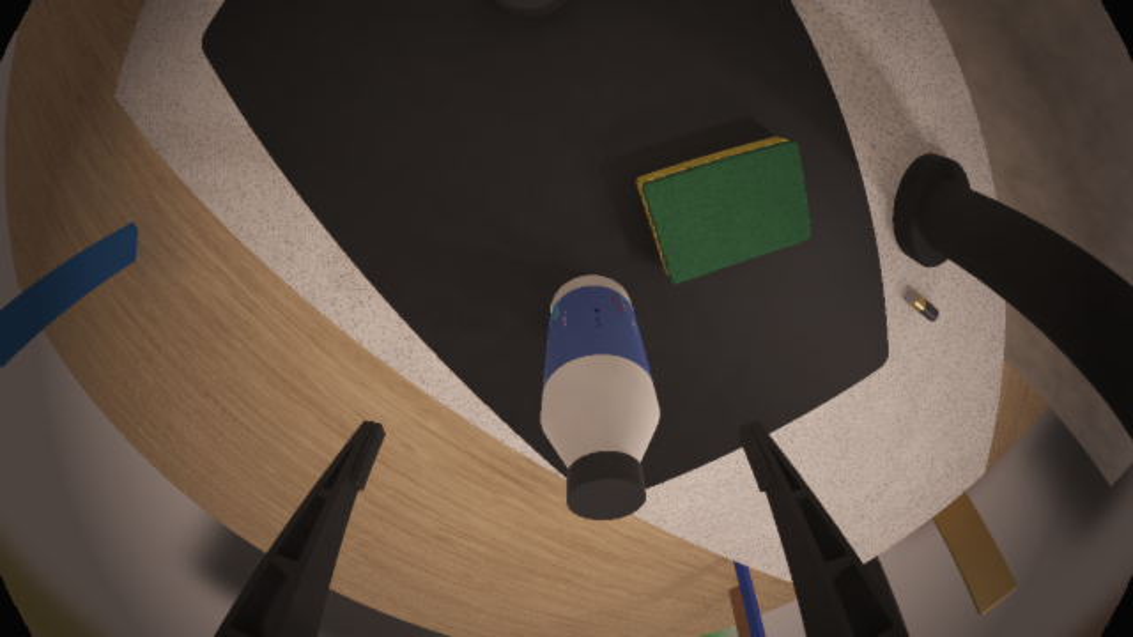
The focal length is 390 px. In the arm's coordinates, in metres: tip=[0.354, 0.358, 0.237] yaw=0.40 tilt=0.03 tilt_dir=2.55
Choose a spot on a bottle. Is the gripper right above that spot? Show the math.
Bottle: at (599, 397)
Spot straight below the gripper: (567, 236)
Gap right in the image ≈ 0.014 m
Gap up in the image ≈ -0.030 m
Image right, in the arm's axes = (cos(yaw), sin(yaw)) = (cos(0.40), sin(0.40)) = (0.921, 0.389)
Image up, in the arm's axes = (-sin(yaw), cos(yaw)) = (-0.389, 0.921)
Move = gap right * image right + gap up * image up = 0.014 * (0.921, 0.389) + (-0.030) * (-0.389, 0.921) = (0.025, -0.022) m
Goal = tip + move = (0.354, 0.358) + (0.025, -0.022) = (0.379, 0.336) m
Distance to move = sqrt(0.025^2 + (-0.022)^2) = 0.033 m
Lined up (within 0.02 m)? 0.033 >= 0.02, so no
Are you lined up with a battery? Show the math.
Battery: at (921, 305)
Spot straight below the gripper: (567, 236)
Gap right in the image ≈ 0.303 m
Gap up in the image ≈ -0.031 m
Image right, in the arm's axes = (cos(yaw), sin(yaw)) = (cos(0.40), sin(0.40)) = (0.921, 0.389)
Image up, in the arm's axes = (-sin(yaw), cos(yaw)) = (-0.389, 0.921)
Move = gap right * image right + gap up * image up = 0.303 * (0.921, 0.389) + (-0.031) * (-0.389, 0.921) = (0.291, 0.089) m
Goal = tip + move = (0.354, 0.358) + (0.291, 0.089) = (0.645, 0.447) m
Distance to move = sqrt(0.291^2 + 0.089^2) = 0.304 m
Lined up (within 0.02 m)? 0.304 >= 0.02, so no
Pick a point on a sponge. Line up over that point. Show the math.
Sponge: at (726, 207)
Spot straight below the gripper: (567, 236)
Gap right in the image ≈ 0.087 m
Gap up in the image ≈ 0.028 m
Image right, in the arm's axes = (cos(yaw), sin(yaw)) = (cos(0.40), sin(0.40)) = (0.921, 0.389)
Image up, in the arm's axes = (-sin(yaw), cos(yaw)) = (-0.389, 0.921)
Move = gap right * image right + gap up * image up = 0.087 * (0.921, 0.389) + 0.028 * (-0.389, 0.921) = (0.069, 0.060) m
Goal = tip + move = (0.354, 0.358) + (0.069, 0.060) = (0.423, 0.418) m
Distance to move = sqrt(0.069^2 + 0.060^2) = 0.091 m
Lined up before the move (within 0.02 m)? 0.091 >= 0.02, so no
